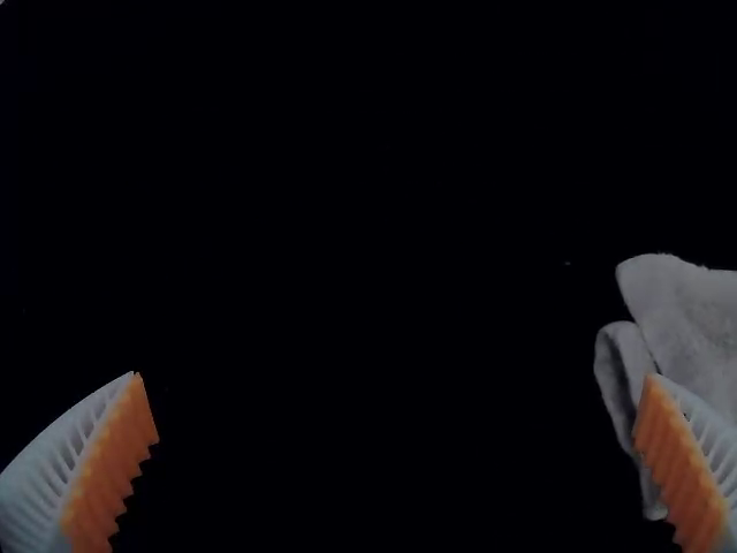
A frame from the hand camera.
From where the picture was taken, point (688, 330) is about 19.5 centimeters away.
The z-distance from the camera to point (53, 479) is 8.4 centimeters.
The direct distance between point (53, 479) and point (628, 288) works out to 19.2 centimeters.
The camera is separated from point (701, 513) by 8.8 centimeters.
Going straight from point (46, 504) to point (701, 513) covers 10.7 centimeters.
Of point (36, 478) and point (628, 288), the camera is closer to point (36, 478).
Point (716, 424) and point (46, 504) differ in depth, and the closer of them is point (46, 504).
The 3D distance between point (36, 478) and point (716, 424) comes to 11.9 centimeters.
